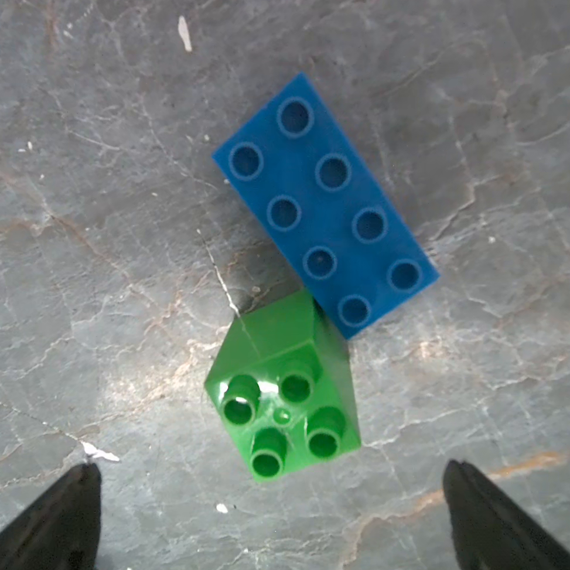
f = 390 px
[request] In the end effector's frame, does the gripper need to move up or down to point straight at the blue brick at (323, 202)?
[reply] up
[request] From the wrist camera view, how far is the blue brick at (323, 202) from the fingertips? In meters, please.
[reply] 0.067 meters
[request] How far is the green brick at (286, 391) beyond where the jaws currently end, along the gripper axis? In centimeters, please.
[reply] 1.2 centimeters
